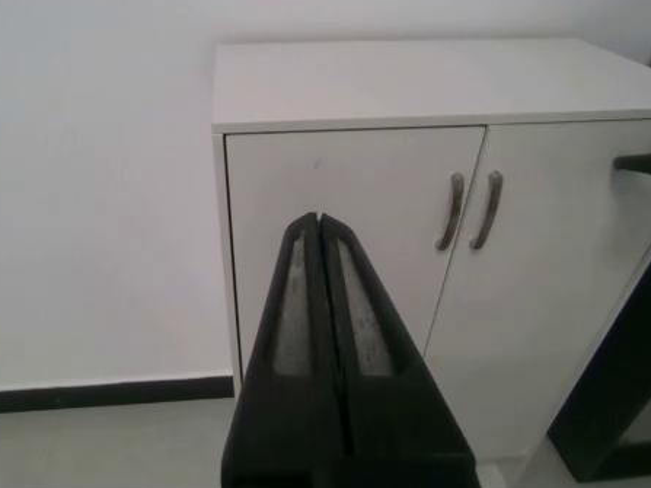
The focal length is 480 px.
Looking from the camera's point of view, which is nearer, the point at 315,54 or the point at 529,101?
the point at 529,101

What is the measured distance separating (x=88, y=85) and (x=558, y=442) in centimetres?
98.9

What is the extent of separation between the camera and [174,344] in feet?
2.836

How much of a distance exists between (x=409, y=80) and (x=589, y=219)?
0.230 metres

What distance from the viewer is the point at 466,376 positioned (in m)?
0.644

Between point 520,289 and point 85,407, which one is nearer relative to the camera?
point 520,289

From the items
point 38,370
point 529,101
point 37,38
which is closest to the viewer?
point 529,101

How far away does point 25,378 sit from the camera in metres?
0.848

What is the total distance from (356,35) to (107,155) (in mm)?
363

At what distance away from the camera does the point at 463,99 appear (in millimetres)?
437

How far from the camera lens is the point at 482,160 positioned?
0.444 metres

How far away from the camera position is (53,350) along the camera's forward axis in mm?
821

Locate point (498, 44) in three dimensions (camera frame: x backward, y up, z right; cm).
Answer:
(-61.4, 24.5, 21.0)

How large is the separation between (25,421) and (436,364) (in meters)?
0.793

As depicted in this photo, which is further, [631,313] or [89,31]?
[631,313]

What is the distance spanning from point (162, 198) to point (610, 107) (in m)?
0.543

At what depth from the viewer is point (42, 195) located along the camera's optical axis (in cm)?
64.7

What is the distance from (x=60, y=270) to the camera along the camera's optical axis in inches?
28.45

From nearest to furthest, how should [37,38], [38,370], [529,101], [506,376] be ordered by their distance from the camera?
1. [529,101]
2. [37,38]
3. [506,376]
4. [38,370]

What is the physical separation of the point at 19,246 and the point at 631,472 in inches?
43.50

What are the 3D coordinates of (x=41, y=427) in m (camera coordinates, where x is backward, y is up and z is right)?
(-0.872, -0.355, -0.549)

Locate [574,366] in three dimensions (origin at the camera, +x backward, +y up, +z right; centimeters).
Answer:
(-66.4, -16.2, 32.6)

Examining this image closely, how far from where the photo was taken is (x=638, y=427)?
775mm
